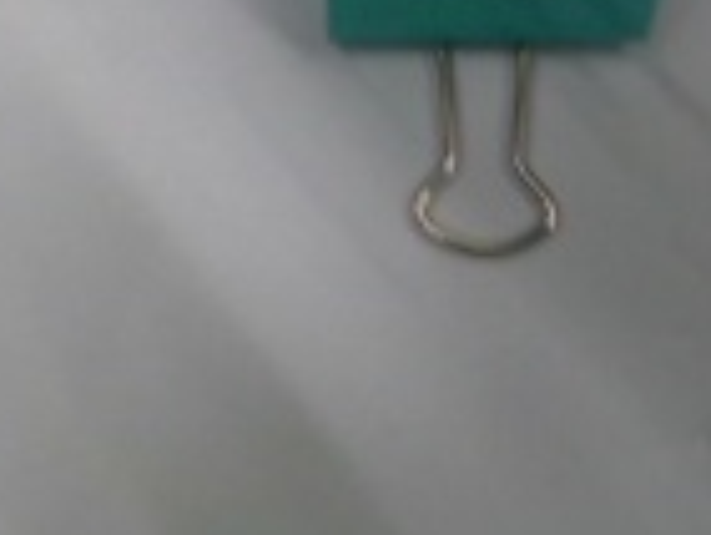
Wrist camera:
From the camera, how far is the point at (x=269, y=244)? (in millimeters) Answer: Around 143 mm.
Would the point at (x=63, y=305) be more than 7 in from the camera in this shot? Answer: nope
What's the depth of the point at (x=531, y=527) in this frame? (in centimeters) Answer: I'd say 13.7 cm.
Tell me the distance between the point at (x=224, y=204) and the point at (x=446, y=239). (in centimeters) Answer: roughly 2.9 cm
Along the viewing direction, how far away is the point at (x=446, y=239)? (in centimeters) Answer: The depth is 14.3 cm.
